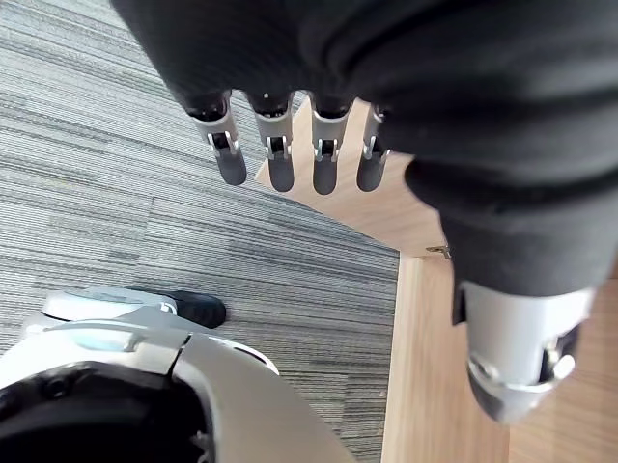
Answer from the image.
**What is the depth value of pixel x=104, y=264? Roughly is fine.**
53cm

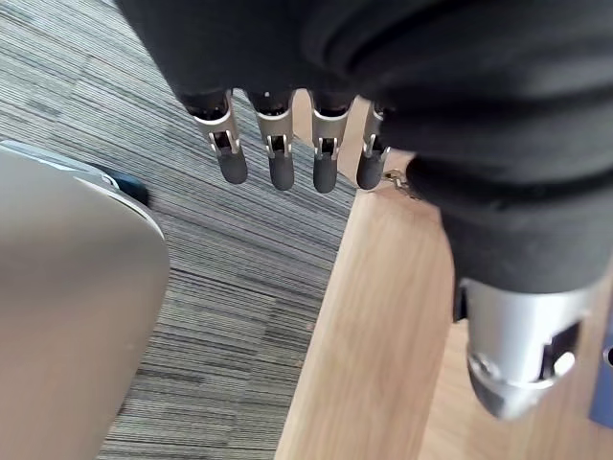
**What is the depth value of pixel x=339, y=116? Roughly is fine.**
13cm

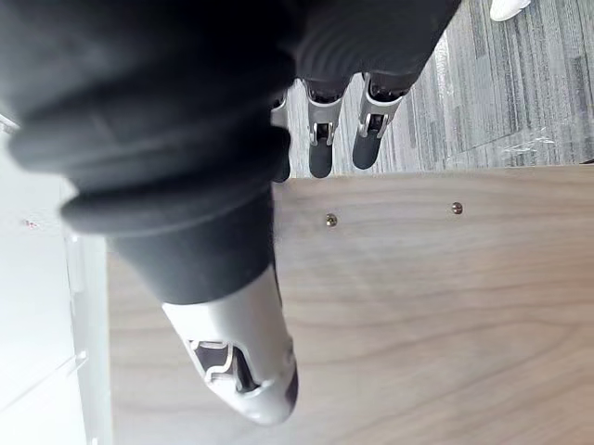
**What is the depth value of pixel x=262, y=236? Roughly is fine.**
6cm

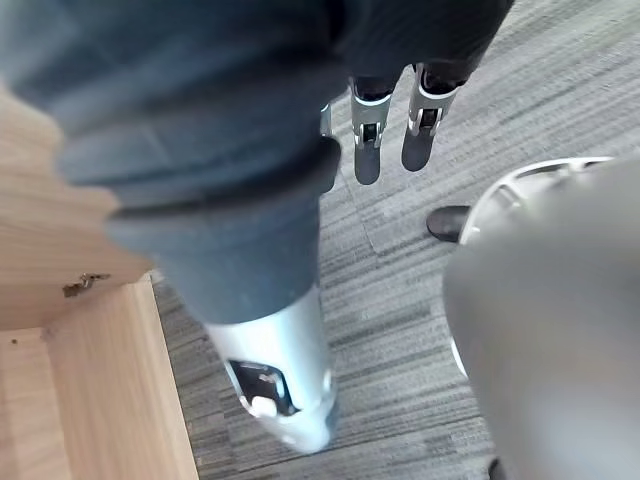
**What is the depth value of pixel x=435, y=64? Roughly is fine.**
11cm

